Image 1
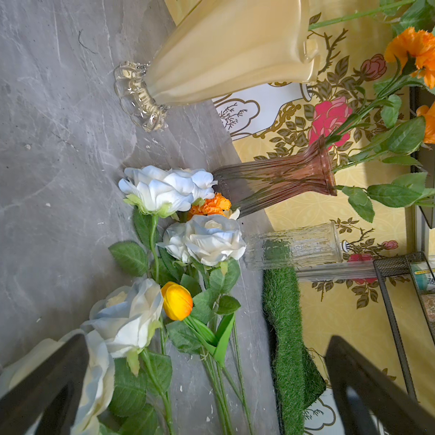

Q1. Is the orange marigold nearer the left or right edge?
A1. right

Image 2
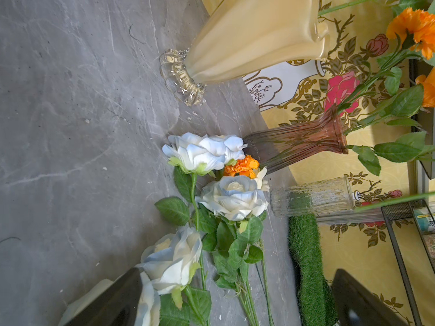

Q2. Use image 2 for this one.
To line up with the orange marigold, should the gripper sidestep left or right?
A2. right

